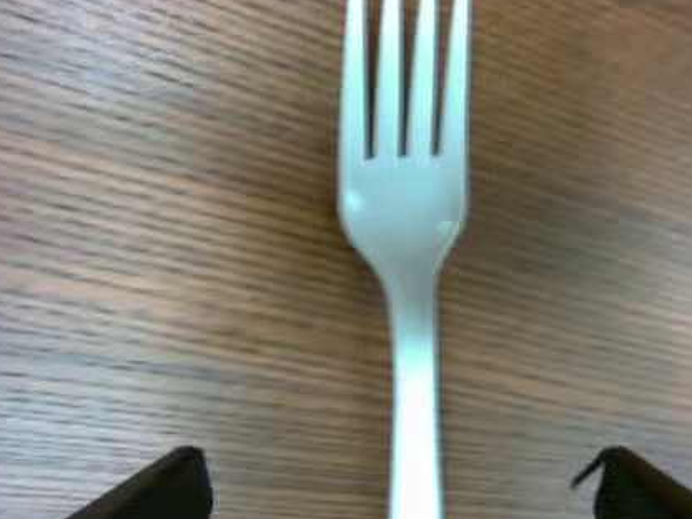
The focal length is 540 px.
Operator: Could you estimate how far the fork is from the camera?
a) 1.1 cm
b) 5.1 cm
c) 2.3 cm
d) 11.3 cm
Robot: d
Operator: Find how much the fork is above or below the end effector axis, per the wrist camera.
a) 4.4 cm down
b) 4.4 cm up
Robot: b
